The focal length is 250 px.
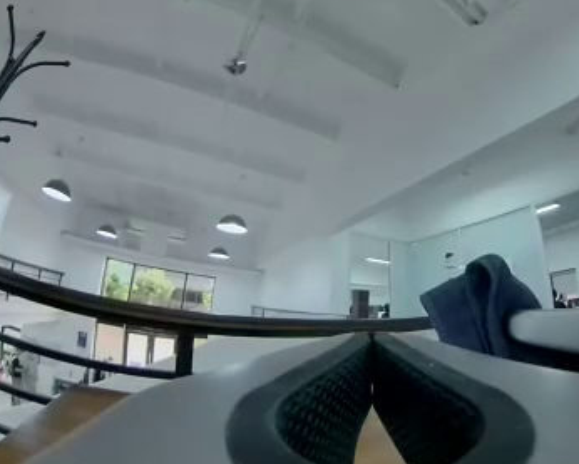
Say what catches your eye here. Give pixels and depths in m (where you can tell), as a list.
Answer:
- cloth (477, 302): 0.146 m
- dark railing (84, 305)

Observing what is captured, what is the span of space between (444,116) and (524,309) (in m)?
3.182

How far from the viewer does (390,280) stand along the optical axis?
543.4 centimetres

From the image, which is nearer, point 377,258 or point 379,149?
point 379,149

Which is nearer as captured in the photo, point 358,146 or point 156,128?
point 358,146

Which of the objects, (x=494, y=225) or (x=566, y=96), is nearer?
(x=566, y=96)

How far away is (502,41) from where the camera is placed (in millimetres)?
1675

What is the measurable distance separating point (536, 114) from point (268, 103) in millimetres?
4101

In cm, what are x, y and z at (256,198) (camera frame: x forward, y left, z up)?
(686.4, 87.6, 87.6)

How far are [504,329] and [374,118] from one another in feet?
14.289

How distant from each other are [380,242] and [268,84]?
159.41 inches

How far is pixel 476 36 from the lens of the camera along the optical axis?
6.645 feet

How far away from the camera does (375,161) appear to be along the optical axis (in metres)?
3.613

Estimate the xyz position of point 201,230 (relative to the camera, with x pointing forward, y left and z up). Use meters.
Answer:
(8.018, 2.698, 0.037)

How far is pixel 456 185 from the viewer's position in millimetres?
4188

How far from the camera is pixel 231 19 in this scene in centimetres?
283.4

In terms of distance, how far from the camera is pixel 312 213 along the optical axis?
5.321 m

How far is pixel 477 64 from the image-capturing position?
200.6 cm
